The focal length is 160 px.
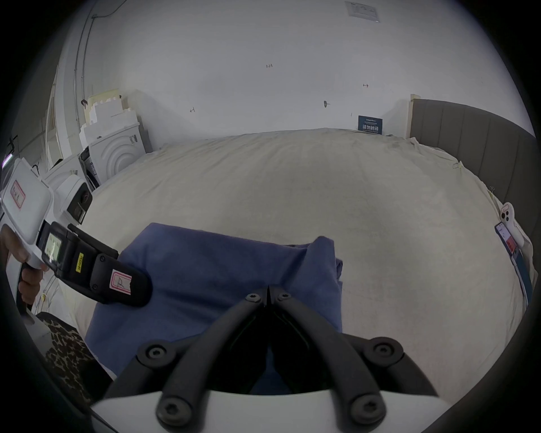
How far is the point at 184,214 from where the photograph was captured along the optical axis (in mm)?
248

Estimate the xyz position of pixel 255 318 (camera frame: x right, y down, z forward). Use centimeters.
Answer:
(-0.8, 5.2, 7.1)

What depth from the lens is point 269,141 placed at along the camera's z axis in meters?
0.601

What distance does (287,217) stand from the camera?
0.220 m

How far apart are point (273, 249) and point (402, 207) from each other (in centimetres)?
23.2

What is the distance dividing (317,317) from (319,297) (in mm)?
43

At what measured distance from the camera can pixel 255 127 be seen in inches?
39.64

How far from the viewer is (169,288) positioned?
12.5 cm

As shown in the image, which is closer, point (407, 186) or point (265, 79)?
point (407, 186)

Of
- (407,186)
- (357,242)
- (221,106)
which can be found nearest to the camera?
(357,242)

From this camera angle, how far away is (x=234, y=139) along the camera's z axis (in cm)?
78.9

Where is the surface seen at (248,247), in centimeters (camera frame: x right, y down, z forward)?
(-2.1, 2.8, 14.3)

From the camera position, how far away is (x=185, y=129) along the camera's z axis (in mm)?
1093

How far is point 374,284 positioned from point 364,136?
2.702 ft

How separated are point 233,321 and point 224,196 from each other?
24.4cm

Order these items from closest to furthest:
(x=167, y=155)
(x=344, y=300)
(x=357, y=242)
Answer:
(x=344, y=300)
(x=357, y=242)
(x=167, y=155)

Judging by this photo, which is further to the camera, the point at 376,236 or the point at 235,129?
the point at 235,129

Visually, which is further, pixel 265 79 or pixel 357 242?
pixel 265 79

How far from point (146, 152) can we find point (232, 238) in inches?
69.83

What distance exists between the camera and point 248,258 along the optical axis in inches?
5.46

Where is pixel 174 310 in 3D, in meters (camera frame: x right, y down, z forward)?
(-0.089, 0.086, 0.114)

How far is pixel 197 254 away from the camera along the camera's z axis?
14.1 cm

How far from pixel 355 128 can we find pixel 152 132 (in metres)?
1.756
